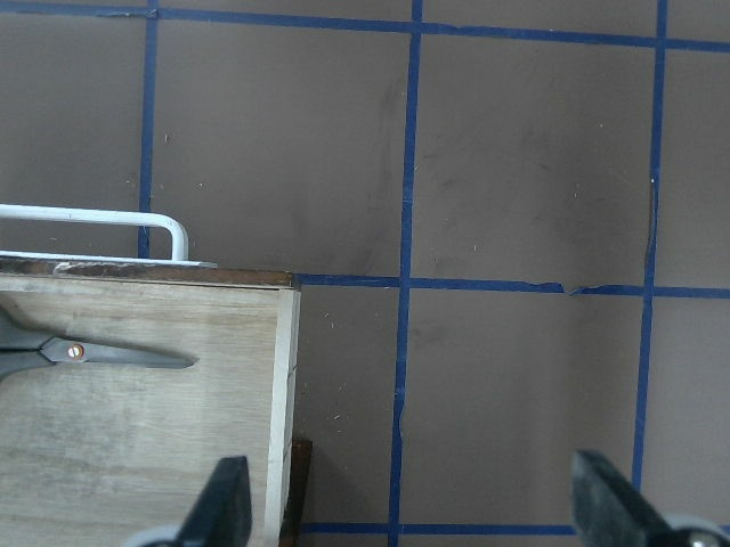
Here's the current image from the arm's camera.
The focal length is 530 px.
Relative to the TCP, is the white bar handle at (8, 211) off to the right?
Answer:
No.
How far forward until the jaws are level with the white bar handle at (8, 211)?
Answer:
Around 18.8cm forward.
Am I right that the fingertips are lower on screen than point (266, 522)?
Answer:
No.
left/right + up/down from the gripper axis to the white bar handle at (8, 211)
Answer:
You'd move 24.6cm left and 8.0cm up.
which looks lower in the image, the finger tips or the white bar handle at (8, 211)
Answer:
The finger tips are lower in the image.
